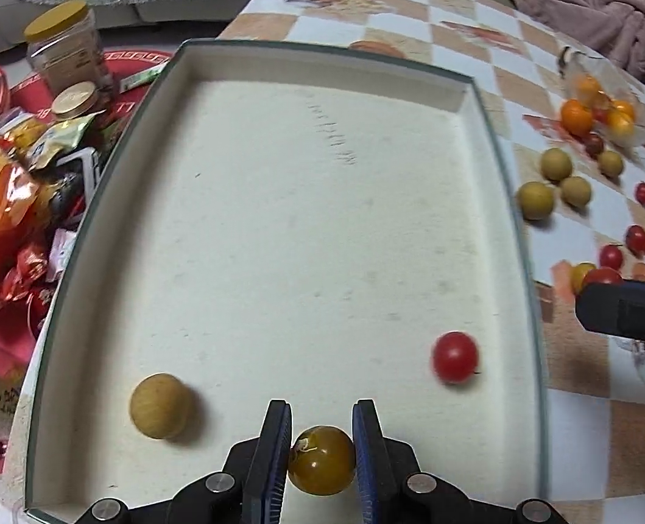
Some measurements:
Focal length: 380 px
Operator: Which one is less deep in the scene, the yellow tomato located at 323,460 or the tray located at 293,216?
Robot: The yellow tomato
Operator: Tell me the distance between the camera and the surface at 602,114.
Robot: About 28.6 cm
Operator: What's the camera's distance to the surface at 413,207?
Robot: About 20.7 cm
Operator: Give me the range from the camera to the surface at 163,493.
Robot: About 12.4 cm
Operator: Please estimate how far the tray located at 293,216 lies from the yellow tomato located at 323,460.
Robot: About 12.6 cm
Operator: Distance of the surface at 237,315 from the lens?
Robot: About 16.5 cm
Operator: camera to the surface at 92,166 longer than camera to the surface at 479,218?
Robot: Yes
